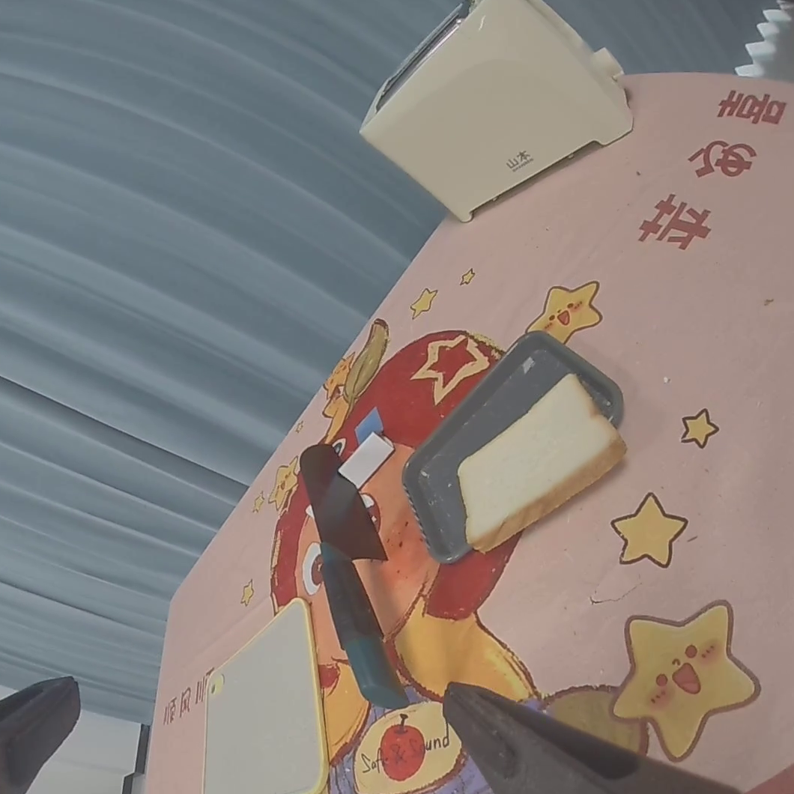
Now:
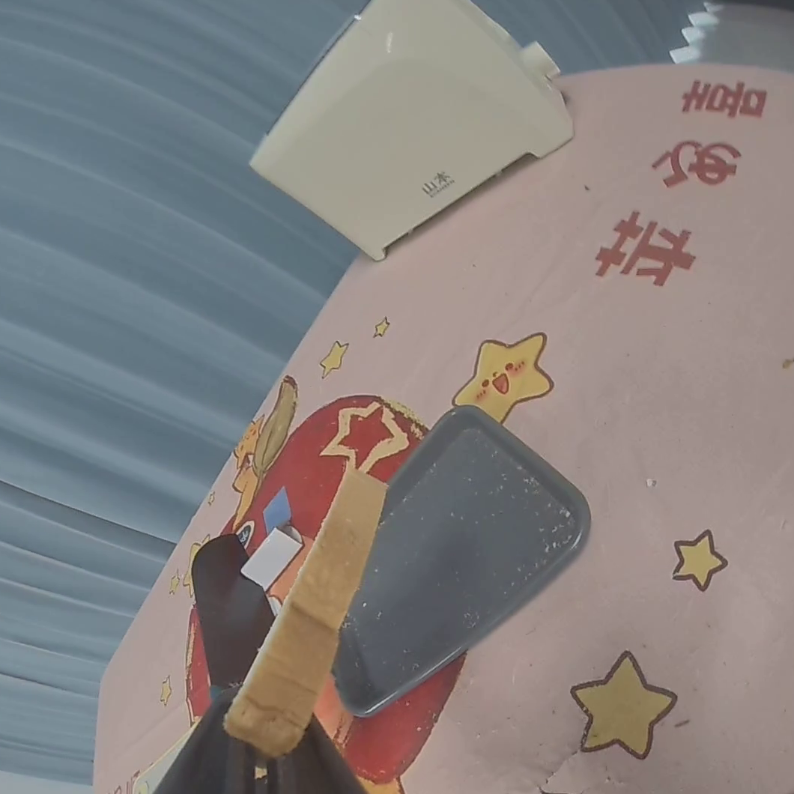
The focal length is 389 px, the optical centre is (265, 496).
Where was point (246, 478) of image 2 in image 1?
[336, 405]
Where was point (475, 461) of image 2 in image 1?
[541, 371]
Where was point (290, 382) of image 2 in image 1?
[380, 324]
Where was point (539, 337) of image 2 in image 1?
[594, 284]
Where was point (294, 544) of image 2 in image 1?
[387, 449]
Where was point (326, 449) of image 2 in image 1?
[416, 374]
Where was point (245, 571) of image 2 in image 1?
[341, 472]
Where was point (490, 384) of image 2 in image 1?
[555, 318]
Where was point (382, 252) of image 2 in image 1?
[469, 214]
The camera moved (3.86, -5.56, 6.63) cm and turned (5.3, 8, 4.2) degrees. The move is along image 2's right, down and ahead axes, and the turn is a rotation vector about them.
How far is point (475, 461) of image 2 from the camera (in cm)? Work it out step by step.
Match in image 1: (541, 371)
Lens distortion: too large to triangulate
Depth ≈ 18.3 cm
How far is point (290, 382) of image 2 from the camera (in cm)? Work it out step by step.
Match in image 1: (380, 324)
Lens distortion: too large to triangulate
Depth ≈ 44.2 cm
